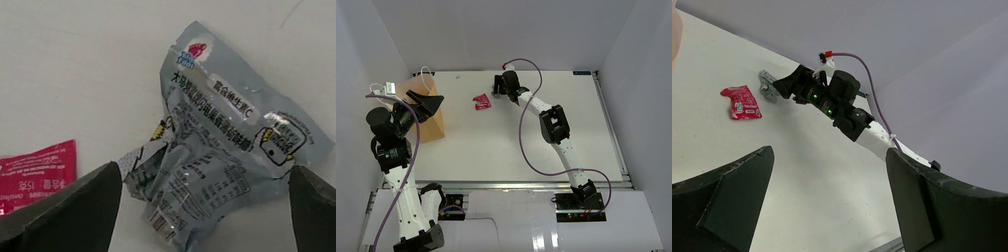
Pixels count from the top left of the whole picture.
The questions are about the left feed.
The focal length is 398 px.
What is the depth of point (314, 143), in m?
0.173
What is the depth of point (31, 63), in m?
0.228
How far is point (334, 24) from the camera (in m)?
0.191
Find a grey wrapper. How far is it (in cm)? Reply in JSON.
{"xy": [220, 136], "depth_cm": 18.3}
